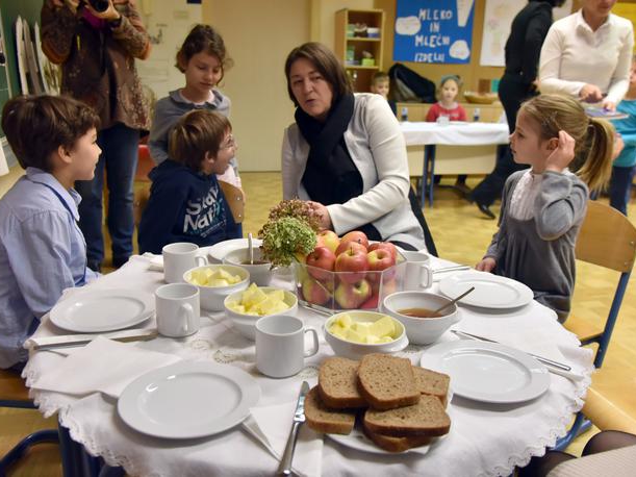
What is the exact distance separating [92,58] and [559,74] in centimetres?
269

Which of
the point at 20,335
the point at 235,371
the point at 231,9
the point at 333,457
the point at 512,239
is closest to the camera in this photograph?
the point at 333,457

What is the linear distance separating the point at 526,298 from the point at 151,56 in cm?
550

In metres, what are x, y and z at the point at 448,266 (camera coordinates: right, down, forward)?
(0.37, 0.08, 1.51)

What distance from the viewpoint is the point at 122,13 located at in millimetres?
2741

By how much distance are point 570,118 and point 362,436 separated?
54.4 inches

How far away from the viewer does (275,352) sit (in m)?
0.88

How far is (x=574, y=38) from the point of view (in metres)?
3.11

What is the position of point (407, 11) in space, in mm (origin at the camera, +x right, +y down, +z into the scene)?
(1131, -2861, 6659)

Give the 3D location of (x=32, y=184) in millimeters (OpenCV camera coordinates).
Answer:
(-825, -155, 1521)

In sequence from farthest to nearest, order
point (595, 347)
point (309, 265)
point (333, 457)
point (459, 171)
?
point (459, 171) > point (595, 347) > point (309, 265) > point (333, 457)

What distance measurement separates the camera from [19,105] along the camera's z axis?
5.25 feet

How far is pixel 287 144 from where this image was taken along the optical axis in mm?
2132

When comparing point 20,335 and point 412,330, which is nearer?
point 412,330

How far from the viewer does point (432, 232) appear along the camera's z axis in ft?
14.2

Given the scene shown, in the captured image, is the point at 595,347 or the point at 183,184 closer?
the point at 183,184

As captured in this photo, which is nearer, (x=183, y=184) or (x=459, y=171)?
(x=183, y=184)

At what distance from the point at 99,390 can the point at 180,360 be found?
0.15m

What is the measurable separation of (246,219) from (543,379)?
12.3 feet

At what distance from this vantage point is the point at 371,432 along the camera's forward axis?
738 mm

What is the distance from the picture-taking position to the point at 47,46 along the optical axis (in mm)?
2574

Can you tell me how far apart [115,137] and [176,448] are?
2464 millimetres

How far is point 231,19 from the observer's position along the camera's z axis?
249 inches
